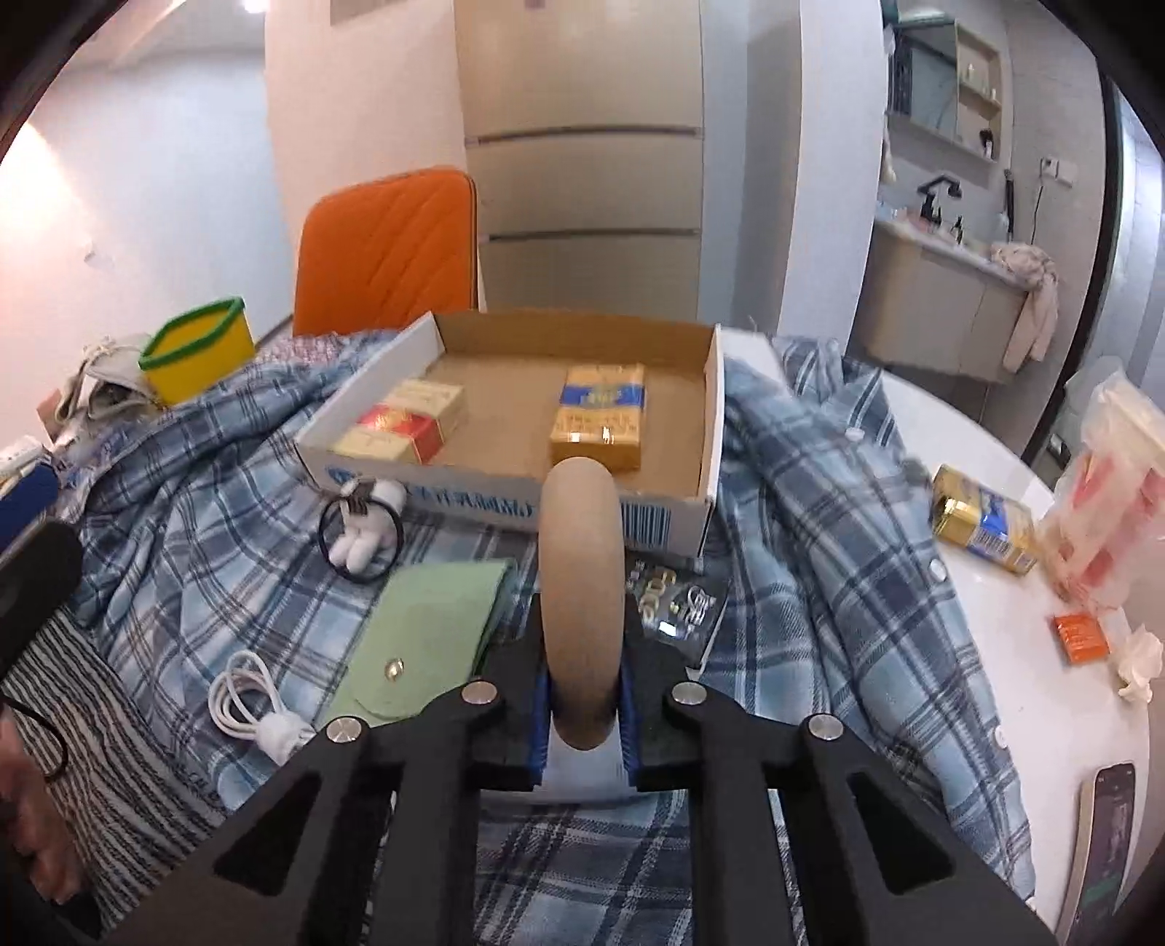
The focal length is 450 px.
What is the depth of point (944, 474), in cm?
22.1
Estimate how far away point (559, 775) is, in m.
0.120
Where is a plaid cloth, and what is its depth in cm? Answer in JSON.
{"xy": [838, 510], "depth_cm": 18.8}
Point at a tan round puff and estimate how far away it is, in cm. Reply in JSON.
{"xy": [583, 554], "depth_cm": 8.9}
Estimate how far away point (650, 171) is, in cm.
76.6
